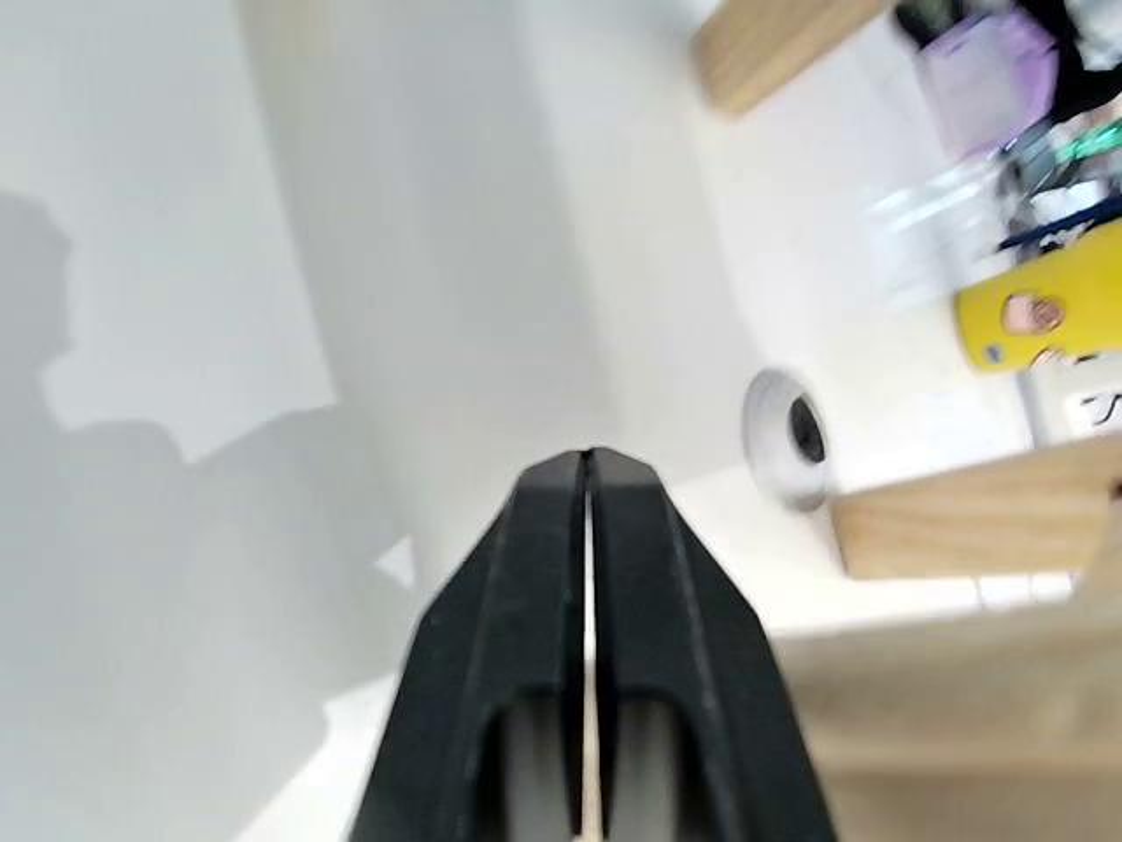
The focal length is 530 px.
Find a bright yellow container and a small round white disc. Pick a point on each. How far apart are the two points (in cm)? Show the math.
Bright yellow container: pixel (1072, 288), depth: about 33.6 cm
Small round white disc: pixel (781, 437), depth: about 21.5 cm
Difference across the image: about 25.5 cm
Depth difference = 33.6 - 21.5 = 12.1 cm
Straight-line distance = sqrt(difference across the image^2 + depth difference^2) = sqrt(25.5^2 + 12.1^2) = 28.2 cm
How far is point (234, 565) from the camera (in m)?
0.098
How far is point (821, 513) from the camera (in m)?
0.224
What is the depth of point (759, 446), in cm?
20.5
